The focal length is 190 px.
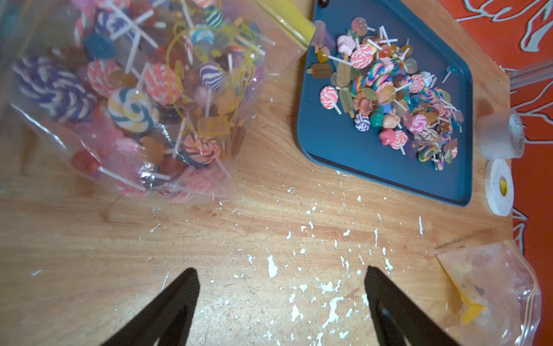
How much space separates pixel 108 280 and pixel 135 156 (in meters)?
0.09

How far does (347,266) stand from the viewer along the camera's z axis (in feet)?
0.77

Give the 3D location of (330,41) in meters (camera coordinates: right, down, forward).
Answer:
(0.063, -0.146, 0.239)

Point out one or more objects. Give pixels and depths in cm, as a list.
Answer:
- ziploc bag [134, 104]: 12.9 cm
- dark blue tray [344, 143]: 24.3 cm
- white tape roll [498, 186]: 42.2 cm
- translucent tape roll [500, 135]: 38.4 cm

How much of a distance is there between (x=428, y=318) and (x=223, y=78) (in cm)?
17.8

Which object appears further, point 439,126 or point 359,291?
point 439,126

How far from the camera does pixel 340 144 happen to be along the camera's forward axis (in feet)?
0.79

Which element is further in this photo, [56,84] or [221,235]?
[221,235]

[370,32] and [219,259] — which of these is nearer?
[219,259]

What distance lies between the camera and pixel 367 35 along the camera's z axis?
274 millimetres

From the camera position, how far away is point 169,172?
137mm

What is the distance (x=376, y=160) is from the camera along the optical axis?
266 mm

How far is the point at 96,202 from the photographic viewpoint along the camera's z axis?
0.14 m

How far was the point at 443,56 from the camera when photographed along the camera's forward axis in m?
0.37

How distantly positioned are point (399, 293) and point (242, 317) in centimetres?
15.6

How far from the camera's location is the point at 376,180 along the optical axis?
0.812 feet

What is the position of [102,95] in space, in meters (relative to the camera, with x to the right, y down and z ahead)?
(-0.115, -0.044, 0.125)
